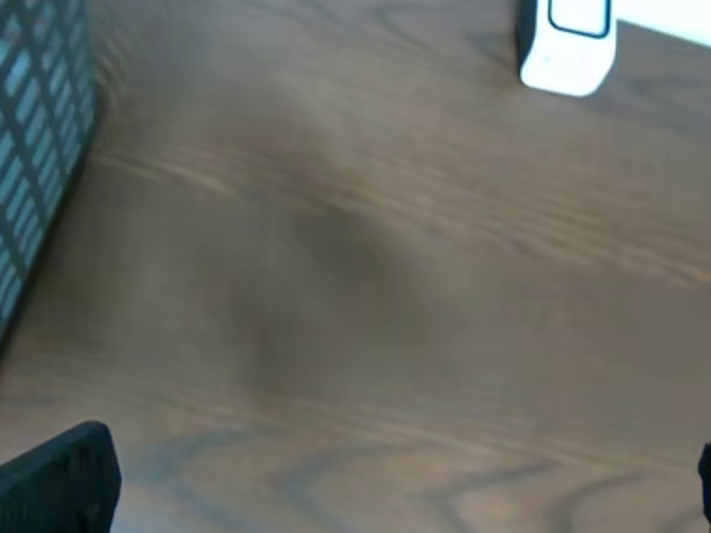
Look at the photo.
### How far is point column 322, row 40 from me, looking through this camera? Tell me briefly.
Roughly 60.2cm.

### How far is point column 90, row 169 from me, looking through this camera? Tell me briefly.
Roughly 50.4cm.

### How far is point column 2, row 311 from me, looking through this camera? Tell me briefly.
Roughly 39.1cm.

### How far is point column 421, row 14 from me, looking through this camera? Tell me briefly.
Roughly 64.2cm.

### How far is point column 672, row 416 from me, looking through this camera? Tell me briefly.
Roughly 51.1cm.

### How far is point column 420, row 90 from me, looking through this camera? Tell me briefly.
Roughly 60.0cm.

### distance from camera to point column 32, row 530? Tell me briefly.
Around 8.5cm.

